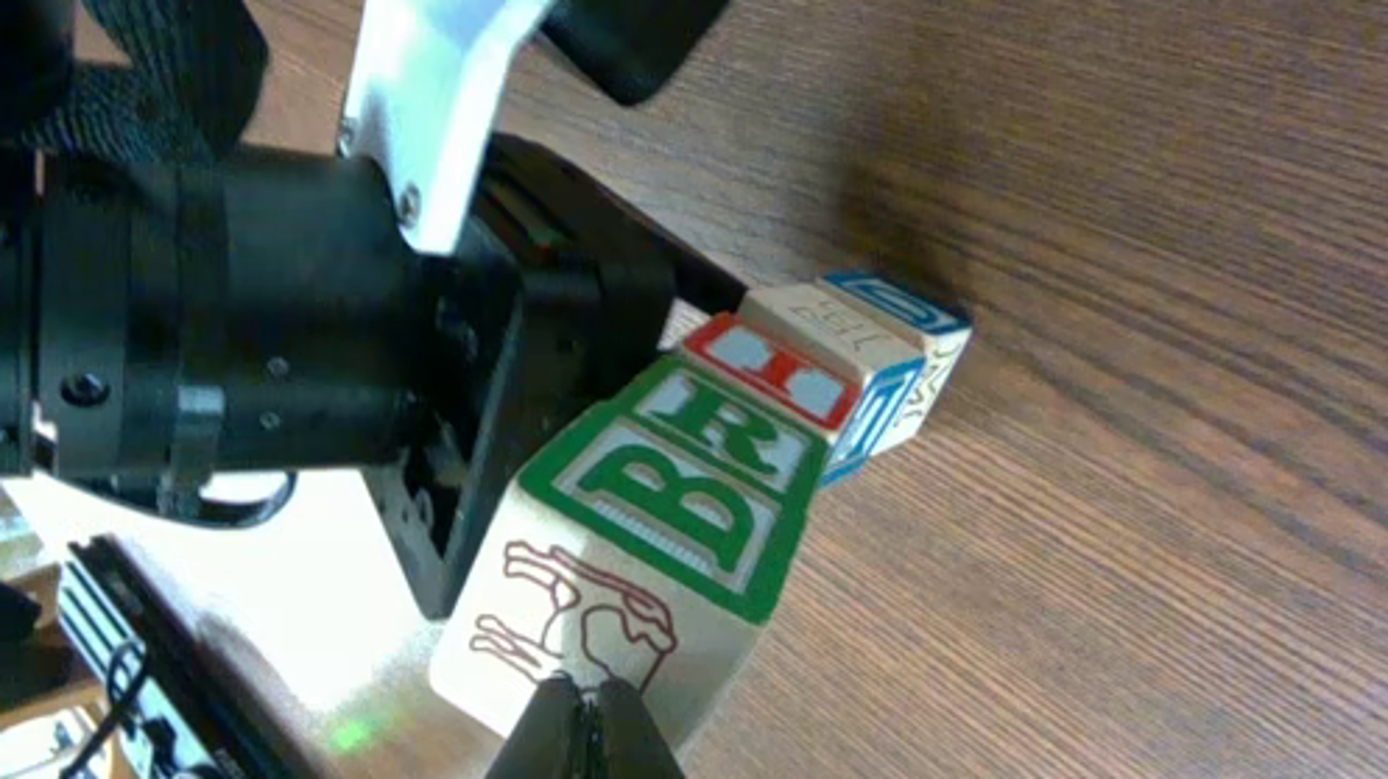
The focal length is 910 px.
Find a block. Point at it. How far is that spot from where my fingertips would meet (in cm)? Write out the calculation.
Where the fingertips would meet: pixel (584, 726), depth ≈ 9.5 cm
Block: pixel (640, 545), depth ≈ 9.8 cm
Ahead = object depth - fingertip depth = 9.8 - 9.5 = 0.3 cm
Right of the fingertips ≈ 0.6 cm
Down from the fingertips ≈ -1.8 cm
Straight-line distance = √(ahead² + right² + down²) = √(0.3² + 0.6² + (-1.8)²) = 1.9 cm
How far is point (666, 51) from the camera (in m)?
0.138
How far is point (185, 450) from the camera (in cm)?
13.9
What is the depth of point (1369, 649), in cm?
17.2
